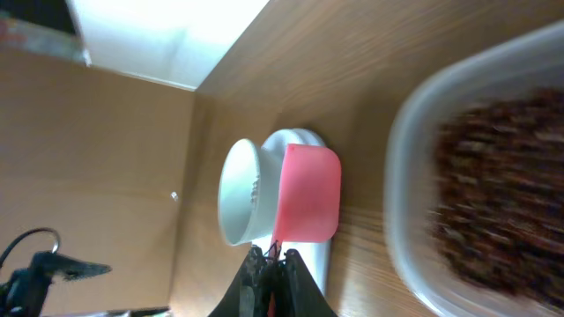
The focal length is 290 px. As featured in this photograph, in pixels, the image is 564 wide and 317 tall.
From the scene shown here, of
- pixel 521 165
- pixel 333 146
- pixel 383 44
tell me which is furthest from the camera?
pixel 333 146

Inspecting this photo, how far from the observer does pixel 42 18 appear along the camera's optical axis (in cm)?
92.6

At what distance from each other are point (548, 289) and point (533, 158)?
5.3 cm

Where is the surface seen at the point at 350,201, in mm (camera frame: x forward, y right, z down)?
(286, 71, 43)

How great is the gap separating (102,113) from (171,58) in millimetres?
334

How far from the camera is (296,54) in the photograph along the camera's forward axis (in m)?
0.433

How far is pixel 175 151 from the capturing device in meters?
1.087

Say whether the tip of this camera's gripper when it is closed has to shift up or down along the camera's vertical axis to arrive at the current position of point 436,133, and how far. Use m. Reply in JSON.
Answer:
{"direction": "up", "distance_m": 0.048}

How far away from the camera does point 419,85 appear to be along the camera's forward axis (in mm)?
235

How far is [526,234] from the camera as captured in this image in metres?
0.121

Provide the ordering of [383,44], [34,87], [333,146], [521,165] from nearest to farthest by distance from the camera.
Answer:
[521,165], [383,44], [333,146], [34,87]

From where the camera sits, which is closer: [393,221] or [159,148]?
[393,221]

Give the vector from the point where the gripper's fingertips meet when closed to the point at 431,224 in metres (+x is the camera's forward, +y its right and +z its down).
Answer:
(0.056, 0.081, 0.000)

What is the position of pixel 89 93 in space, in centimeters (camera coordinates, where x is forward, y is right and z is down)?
(97.0, -65.0, -22.0)

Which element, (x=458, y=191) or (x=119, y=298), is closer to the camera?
(x=458, y=191)

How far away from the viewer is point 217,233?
0.637 m

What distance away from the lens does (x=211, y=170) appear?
74.9 centimetres

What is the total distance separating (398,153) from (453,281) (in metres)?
0.066

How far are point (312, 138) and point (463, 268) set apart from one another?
20.7 cm

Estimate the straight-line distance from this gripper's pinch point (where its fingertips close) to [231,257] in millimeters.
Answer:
487

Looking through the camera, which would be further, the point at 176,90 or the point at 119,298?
the point at 176,90

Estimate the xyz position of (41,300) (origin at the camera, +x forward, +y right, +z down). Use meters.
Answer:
(0.376, -0.315, 0.190)

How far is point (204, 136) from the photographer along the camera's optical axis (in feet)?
2.917

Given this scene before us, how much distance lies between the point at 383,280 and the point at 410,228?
11.4 cm

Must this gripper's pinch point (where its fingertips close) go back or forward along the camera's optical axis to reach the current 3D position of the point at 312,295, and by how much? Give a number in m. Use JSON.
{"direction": "back", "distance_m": 0.032}

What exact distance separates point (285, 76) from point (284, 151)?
0.175 metres

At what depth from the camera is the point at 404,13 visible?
26.0 centimetres
